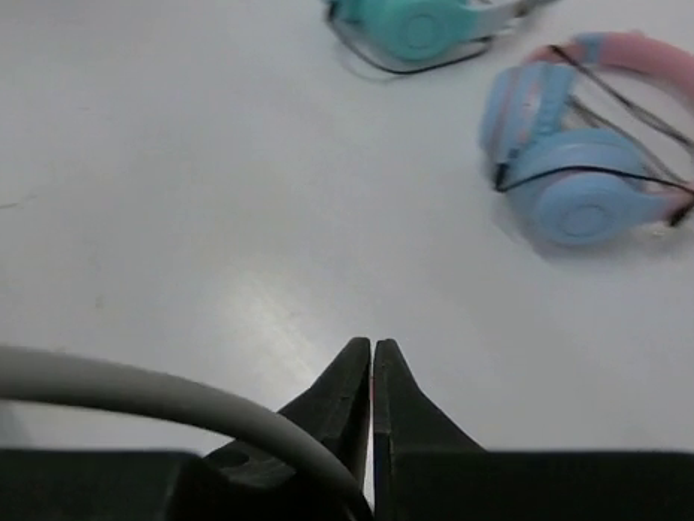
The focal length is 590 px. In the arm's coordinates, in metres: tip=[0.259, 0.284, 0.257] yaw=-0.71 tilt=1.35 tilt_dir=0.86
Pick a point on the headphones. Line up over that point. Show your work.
Headphones: at (582, 184)
Going straight down, the gripper lands at: (400, 488)
Offset right in the picture ≈ 0.120 m
Offset up in the picture ≈ 0.174 m
Picture right, in the arm's axes = (cos(yaw), sin(yaw)) = (cos(-0.71), sin(-0.71)) = (0.758, -0.652)
Picture up, in the arm's axes = (-sin(yaw), cos(yaw)) = (0.652, 0.758)
Move = offset right * picture right + offset up * picture up = 0.120 * (0.758, -0.652) + 0.174 * (0.652, 0.758) = (0.204, 0.054) m
New position = tip + move = (0.259, 0.284) + (0.204, 0.054) = (0.463, 0.338) m
Distance to move = sqrt(0.204^2 + 0.054^2) = 0.211 m
Lined up to begin with (within 0.02 m)? 0.211 >= 0.02, so no
